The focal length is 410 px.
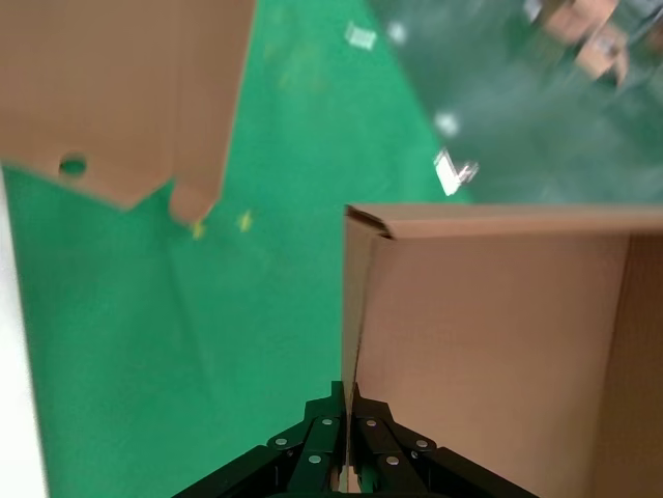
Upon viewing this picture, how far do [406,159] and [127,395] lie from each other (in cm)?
44.1

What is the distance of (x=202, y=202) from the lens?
1.348 ft

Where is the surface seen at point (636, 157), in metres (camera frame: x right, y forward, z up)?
(1.406, 1.862, 0.437)

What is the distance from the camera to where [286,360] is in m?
0.389

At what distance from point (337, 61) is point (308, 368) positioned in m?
0.459

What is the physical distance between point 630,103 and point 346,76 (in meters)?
2.160

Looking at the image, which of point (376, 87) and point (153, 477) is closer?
point (153, 477)

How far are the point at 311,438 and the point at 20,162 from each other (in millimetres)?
395

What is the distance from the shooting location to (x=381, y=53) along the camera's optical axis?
0.672 meters

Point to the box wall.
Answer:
(487, 342)

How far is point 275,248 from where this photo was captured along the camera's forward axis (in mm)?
436

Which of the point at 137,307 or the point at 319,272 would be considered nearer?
the point at 137,307

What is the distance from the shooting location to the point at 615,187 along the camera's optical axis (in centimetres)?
164.9

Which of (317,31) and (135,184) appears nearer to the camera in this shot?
(135,184)

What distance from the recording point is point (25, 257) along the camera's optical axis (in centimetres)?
33.7

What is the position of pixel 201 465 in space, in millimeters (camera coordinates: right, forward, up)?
(-107, 326, -173)

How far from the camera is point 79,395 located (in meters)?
0.311

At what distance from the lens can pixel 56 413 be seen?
0.301 metres
